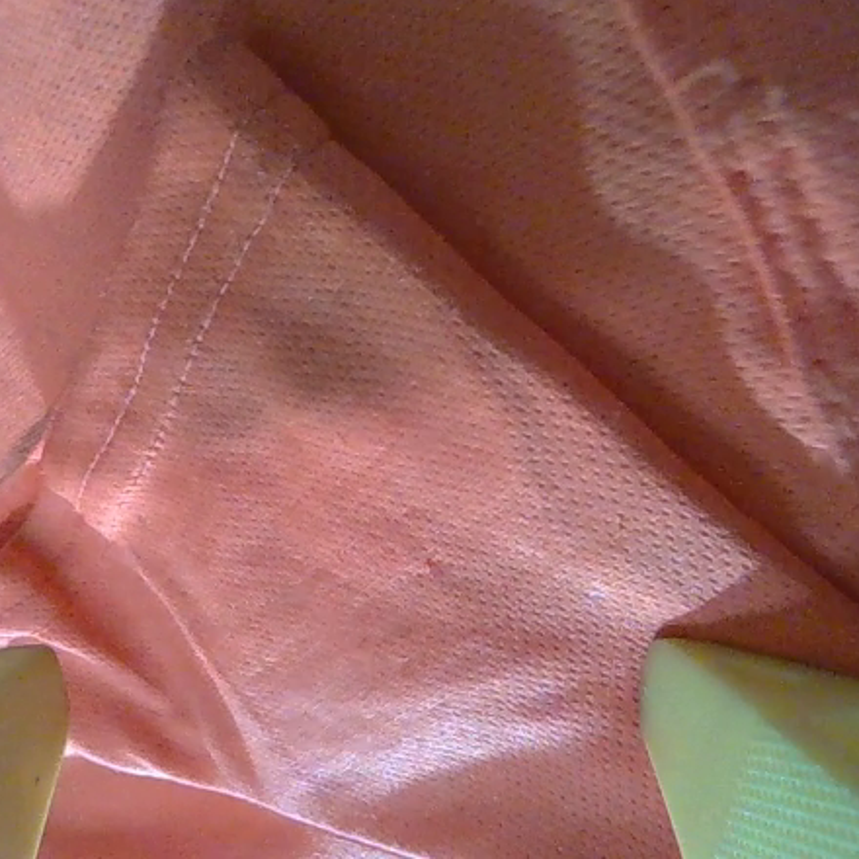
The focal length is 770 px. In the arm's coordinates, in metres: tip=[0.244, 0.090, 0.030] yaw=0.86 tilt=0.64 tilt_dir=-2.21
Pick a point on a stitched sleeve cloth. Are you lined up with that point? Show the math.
Stitched sleeve cloth: at (364, 489)
Where the gripper would land, going straight down: (420, 611)
Gap right in the image ≈ -0.009 m
Gap up in the image ≈ 0.017 m
Image right, in the arm's axes = (cos(yaw), sin(yaw)) = (cos(0.86), sin(0.86)) = (0.652, 0.758)
Image up, in the arm's axes = (-sin(yaw), cos(yaw)) = (-0.758, 0.652)
Move = gap right × image right + gap up × image up = -0.009 × (0.652, 0.758) + 0.017 × (-0.758, 0.652) = (-0.019, 0.004) m
Goal = tip + move = (0.244, 0.090) + (-0.019, 0.004) = (0.225, 0.094) m
Length of the move = √((-0.019)² + 0.004²) = 0.019 m
Lined up (within 0.02 m)? 0.019 < 0.02, so yes
